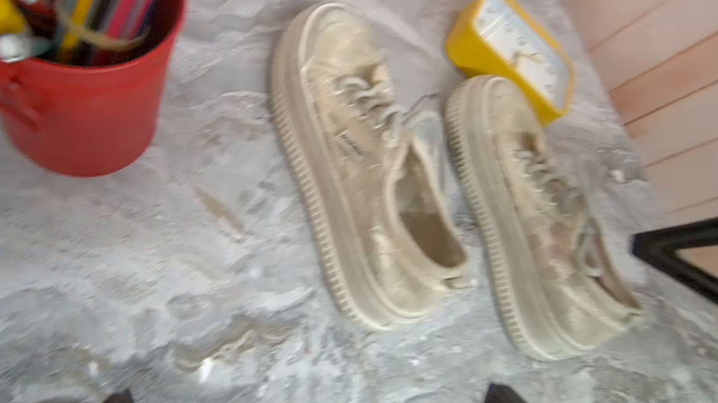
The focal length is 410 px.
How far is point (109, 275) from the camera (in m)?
0.25
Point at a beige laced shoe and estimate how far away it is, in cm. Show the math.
Pixel: (392, 253)
Endpoints: (303, 12), (415, 320)
Span in the image = sqrt((415 - 303)^2 + (320 - 12)^2) = 328 px
Real span: about 22.6 cm
Depth = focal length * real span / span in the image = 410 * 22.6 / 328 = 28.2 cm
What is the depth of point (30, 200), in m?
0.24
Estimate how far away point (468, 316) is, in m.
0.34
